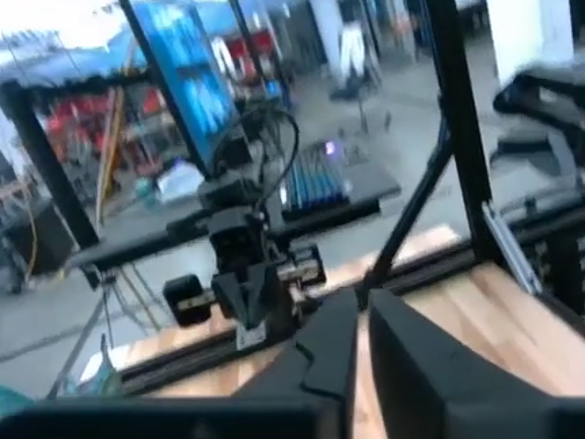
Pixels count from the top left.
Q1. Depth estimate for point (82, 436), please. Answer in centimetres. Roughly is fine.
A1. About 4 centimetres.

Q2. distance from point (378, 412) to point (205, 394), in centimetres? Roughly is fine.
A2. About 31 centimetres.

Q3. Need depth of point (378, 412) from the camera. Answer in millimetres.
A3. About 583 millimetres.

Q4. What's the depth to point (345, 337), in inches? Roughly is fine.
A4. About 3 inches.

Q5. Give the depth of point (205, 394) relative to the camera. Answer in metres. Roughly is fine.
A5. About 0.74 metres.

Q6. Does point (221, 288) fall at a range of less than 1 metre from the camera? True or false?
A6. True.

